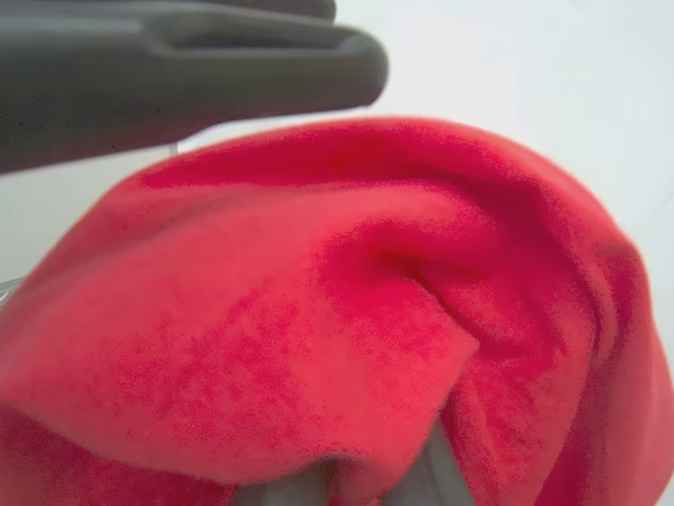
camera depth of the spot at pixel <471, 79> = 61.2 cm
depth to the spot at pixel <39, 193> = 86.6 cm
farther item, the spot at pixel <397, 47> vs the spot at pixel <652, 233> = the spot at pixel <397, 47>
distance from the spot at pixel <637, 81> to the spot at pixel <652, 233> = 16.1 cm
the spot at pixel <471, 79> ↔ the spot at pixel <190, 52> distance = 59.0 cm
